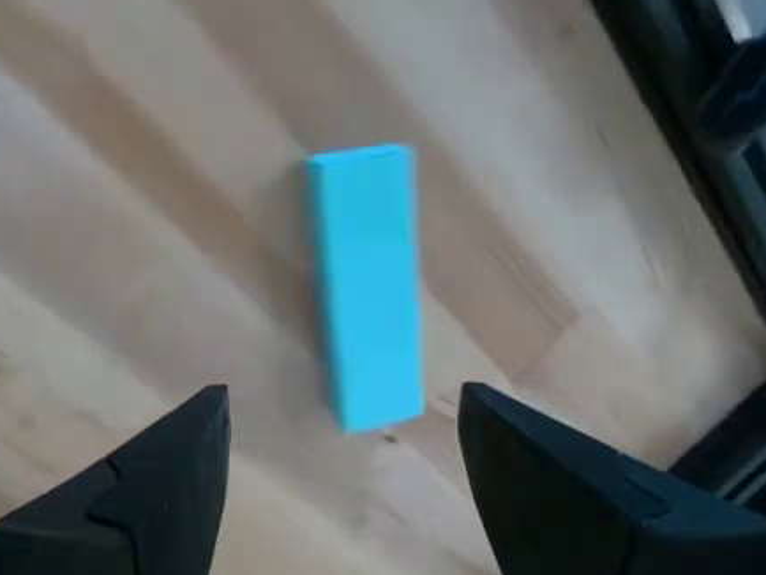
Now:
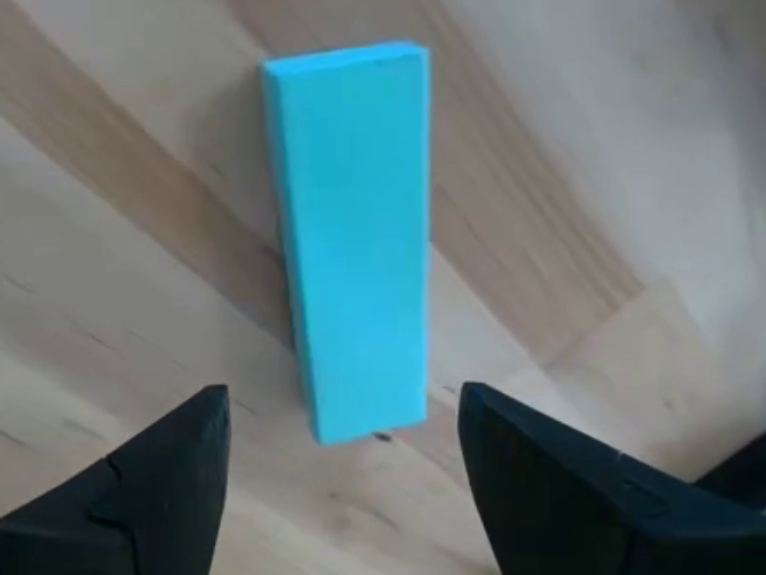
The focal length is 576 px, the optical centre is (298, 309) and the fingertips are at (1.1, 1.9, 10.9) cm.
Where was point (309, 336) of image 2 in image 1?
[338, 352]
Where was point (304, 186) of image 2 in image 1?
[338, 235]
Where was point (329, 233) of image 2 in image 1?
[354, 276]
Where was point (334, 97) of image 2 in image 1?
[355, 177]
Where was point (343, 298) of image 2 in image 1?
[363, 316]
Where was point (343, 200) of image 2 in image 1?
[362, 246]
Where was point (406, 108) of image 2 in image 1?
[400, 184]
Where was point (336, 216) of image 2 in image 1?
[358, 257]
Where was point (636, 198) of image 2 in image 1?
[563, 248]
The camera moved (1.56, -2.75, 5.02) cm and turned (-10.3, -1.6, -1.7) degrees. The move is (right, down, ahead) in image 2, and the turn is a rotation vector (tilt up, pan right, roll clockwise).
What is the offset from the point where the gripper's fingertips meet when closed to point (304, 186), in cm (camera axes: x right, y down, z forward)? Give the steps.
Match in image 1: (338, 235)
Lens distortion: small
Corrected for the turn = (338, 235) rotated by (10.3, 1.6, 1.7) degrees = (360, 127)
Disparity in y = 127 - 186 = -59 px
Pixels from centre = 127 - 309 = -182 px
Depth = (focal length * move down - pixels from centre * move ahead) / disparity = (576 * (-2.75) - (-182) * 5.02) / (-59) = (-1584 - (-913.64)) / (-59) = -670.36 / (-59) = 11.4 cm
Right of the camera = (x - centre x) * depth / focal length = (304 - 298) * 11.4 / 576 = 0.1 cm
Down from the camera = (y - centre y) * depth / focal length = (186 - 309) * 11.4 / 576 = -2.4 cm
From the fingertips = (right, down, depth) - fingertips = (0.1, -2.4, 11.4) - (1.1, 1.9, 10.9) = (-1.0, -4.3, 0.5) cm
Is that point where the fingertips would close? no
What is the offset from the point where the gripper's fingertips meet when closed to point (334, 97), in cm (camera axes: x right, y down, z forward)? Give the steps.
Match in image 1: (355, 177)
Lens distortion: small
Corrected for the turn = (355, 177) rotated by (10.3, 1.6, 1.7) degrees = (381, 64)
Disparity in x = 381 - 334 = 47 px
Pixels from centre = 381 - 298 = 83 px
Depth = (focal length * move right - pixels from centre * move ahead) / disparity = (576 * 1.56 - 83 * 5.02) / 47 = (898.56 - 416.66) / 47 = 481.9 / 47 = 10.3 cm
Right of the camera = (x - centre x) * depth / focal length = (334 - 298) * 10.3 / 576 = 0.6 cm
Down from the camera = (y - centre y) * depth / focal length = (97 - 309) * 10.3 / 576 = -3.8 cm
From the fingertips = (right, down, depth) - fingertips = (0.6, -3.8, 10.3) - (1.1, 1.9, 10.9) = (-0.5, -5.7, -0.6) cm
Is that point where the fingertips would close? no
